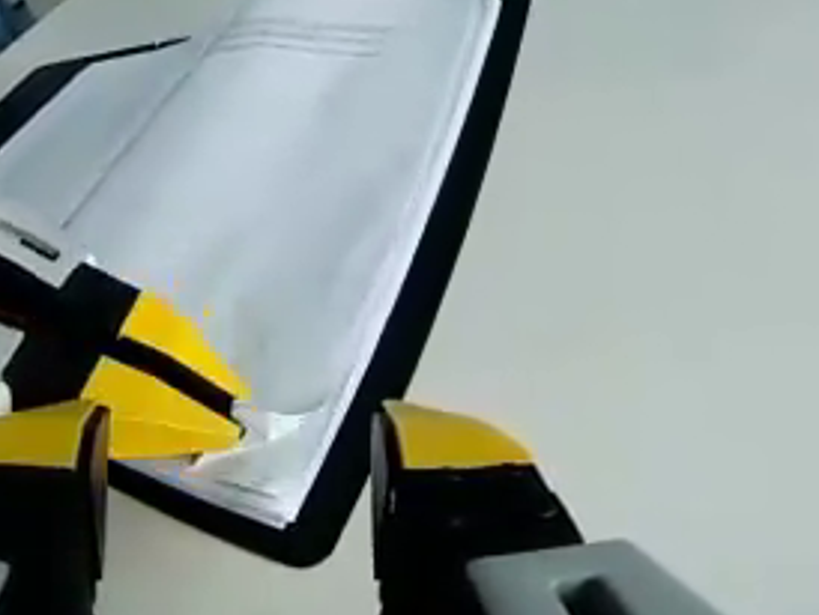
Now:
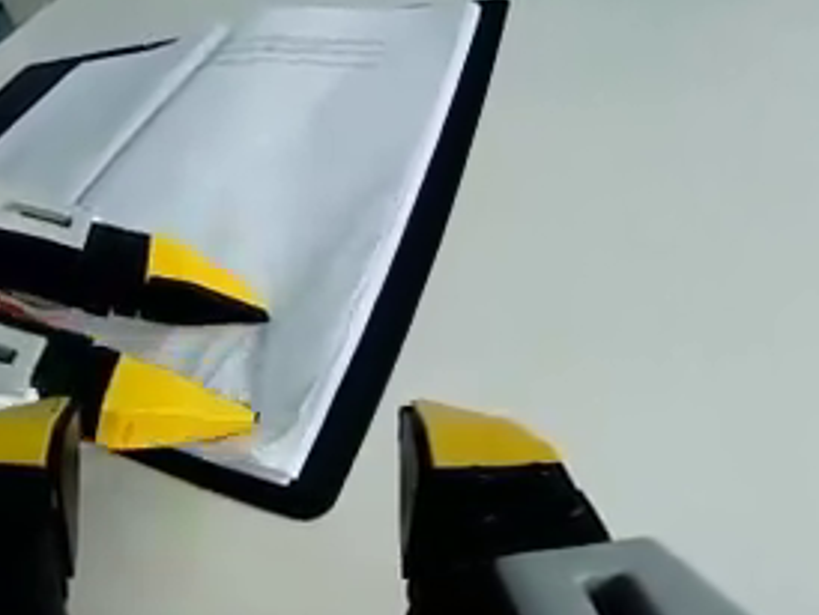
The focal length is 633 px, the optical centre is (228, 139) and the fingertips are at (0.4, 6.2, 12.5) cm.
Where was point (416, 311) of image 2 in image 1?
[435, 320]
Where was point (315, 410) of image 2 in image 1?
[320, 438]
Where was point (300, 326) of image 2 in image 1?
[306, 340]
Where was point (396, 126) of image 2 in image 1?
[411, 119]
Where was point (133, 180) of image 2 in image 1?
[138, 185]
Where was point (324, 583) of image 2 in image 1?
out of view
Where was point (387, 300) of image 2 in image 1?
[403, 308]
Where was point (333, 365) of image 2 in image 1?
[343, 385]
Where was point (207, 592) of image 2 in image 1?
out of view
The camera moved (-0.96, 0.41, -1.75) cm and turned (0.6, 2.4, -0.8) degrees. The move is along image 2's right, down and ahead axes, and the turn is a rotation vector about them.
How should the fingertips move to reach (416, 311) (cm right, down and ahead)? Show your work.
Same point in image 1: (435, 320)
Lens distortion: too large to triangulate
Depth ≈ 20.4 cm
Right of the camera ≈ 6.4 cm
Down from the camera ≈ 5.9 cm
Offset = (right, down, depth) - fingertips = (6.4, 5.9, 20.4) - (0.4, 6.2, 12.5) = (6.0, -0.3, 7.9) cm
Is that point where the fingertips would close? no
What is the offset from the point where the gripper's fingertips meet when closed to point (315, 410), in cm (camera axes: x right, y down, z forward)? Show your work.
Same point in image 1: (320, 438)
Lens distortion: too large to triangulate
Depth ≈ 18.0 cm
Right of the camera ≈ 2.7 cm
Down from the camera ≈ 8.3 cm
Offset = (right, down, depth) - fingertips = (2.7, 8.3, 18.0) - (0.4, 6.2, 12.5) = (2.3, 2.1, 5.5) cm
Is that point where the fingertips would close? no
